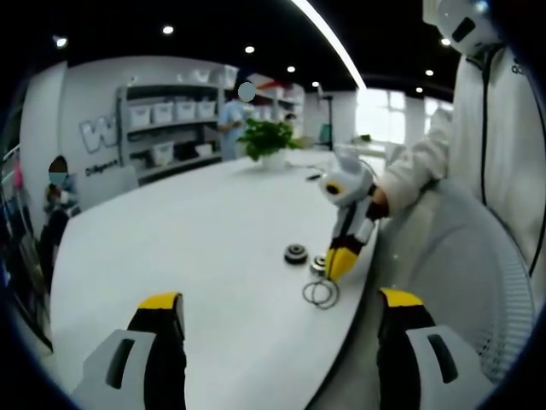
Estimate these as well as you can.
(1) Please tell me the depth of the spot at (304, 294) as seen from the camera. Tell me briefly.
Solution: Around 0.250 metres.
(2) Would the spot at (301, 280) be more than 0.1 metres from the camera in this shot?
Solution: Yes
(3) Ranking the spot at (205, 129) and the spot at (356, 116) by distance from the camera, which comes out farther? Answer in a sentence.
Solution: The spot at (356, 116), it's more distant.
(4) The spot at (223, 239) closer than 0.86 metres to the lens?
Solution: Yes
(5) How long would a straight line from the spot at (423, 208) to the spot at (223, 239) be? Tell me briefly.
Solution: approx 0.427 metres
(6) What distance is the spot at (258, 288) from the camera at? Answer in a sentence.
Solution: That's 0.264 metres.
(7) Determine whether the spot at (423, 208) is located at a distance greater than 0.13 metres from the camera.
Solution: Yes
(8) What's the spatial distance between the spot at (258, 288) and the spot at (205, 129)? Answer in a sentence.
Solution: I'd say 3.081 metres.
